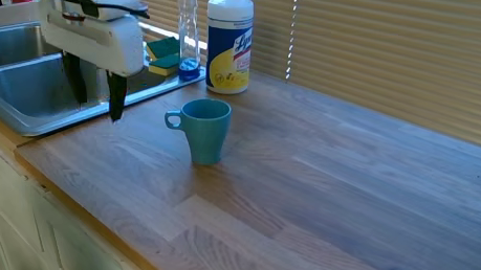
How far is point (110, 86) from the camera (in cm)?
61.0
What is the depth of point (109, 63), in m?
0.573
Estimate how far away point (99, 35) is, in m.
0.563
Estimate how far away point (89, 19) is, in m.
0.540
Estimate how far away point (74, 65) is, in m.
0.655
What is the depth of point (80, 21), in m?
0.561
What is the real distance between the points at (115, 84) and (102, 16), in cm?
11.3
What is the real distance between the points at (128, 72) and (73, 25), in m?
0.115
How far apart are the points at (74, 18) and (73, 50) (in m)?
0.067
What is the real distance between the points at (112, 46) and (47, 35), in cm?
15.8
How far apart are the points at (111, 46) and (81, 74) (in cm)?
14.1
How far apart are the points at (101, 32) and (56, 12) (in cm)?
9.7
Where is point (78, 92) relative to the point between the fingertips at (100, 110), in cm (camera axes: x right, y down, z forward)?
-3.7, -3.0, 0.1
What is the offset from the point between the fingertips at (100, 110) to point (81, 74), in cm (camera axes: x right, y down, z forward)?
-2.9, -5.7, -0.8
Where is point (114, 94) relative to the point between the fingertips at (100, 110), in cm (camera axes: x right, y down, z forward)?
3.7, -1.6, -6.7
